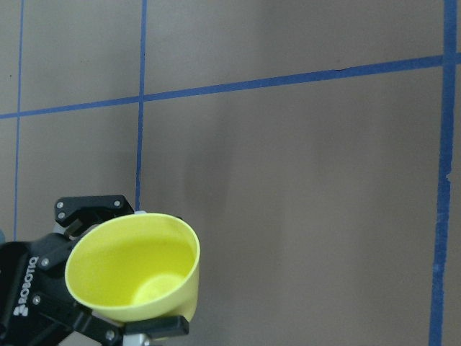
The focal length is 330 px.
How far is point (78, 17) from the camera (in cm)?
61.5
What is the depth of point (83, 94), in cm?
60.3
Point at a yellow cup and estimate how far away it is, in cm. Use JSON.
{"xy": [132, 270], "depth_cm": 27.2}
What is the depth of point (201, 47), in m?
0.451
